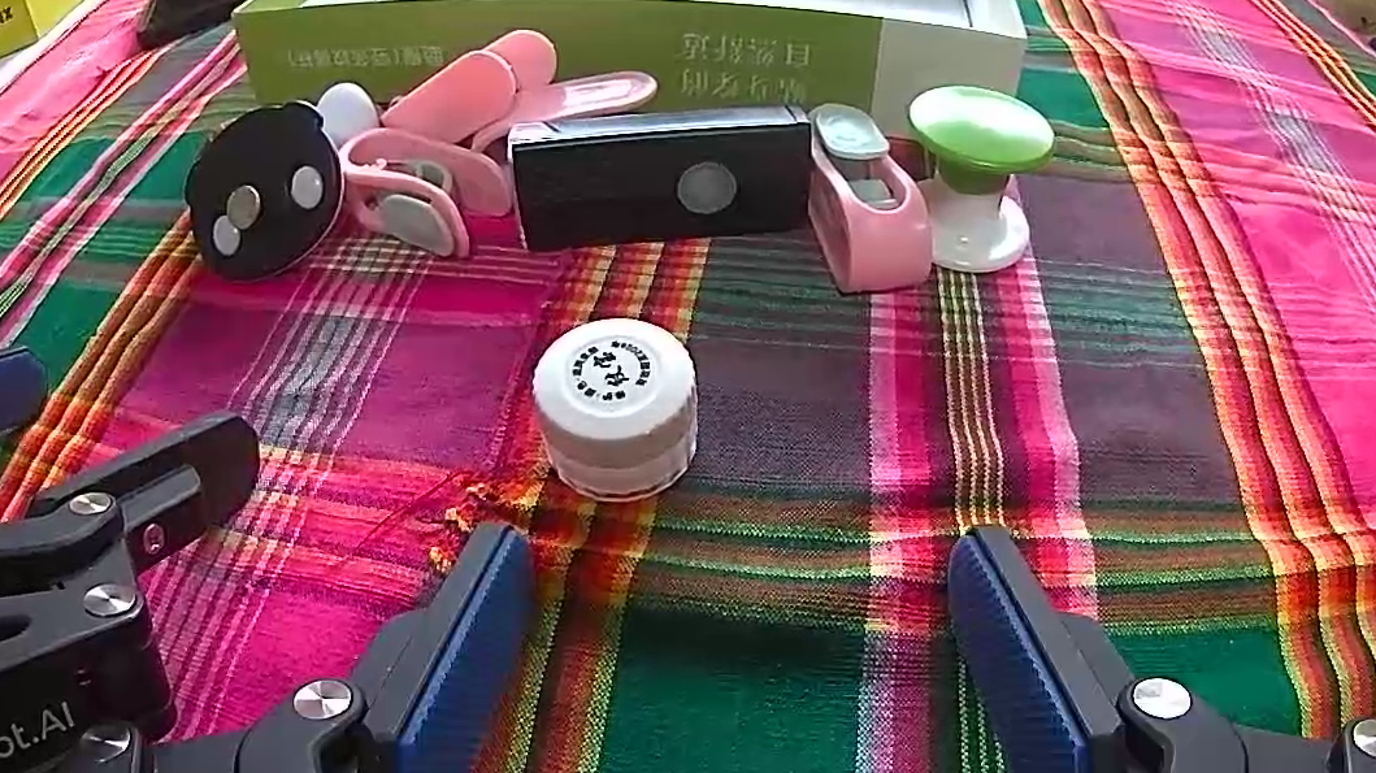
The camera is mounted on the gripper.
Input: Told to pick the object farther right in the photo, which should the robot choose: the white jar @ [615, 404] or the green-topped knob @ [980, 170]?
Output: the green-topped knob
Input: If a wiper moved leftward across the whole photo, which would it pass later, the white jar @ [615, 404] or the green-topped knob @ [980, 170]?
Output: the white jar
